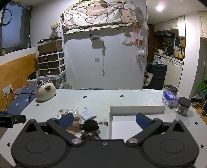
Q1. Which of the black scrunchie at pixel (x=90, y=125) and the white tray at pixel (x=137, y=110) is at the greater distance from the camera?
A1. The white tray.

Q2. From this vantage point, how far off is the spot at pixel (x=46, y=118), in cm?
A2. 44.8 cm.

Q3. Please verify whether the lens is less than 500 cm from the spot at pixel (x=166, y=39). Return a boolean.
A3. True

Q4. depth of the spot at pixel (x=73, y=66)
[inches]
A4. 51.0 in.

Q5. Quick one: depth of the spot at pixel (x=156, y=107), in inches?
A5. 18.3 in.

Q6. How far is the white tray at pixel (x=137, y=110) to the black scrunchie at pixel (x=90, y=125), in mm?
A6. 251 mm.

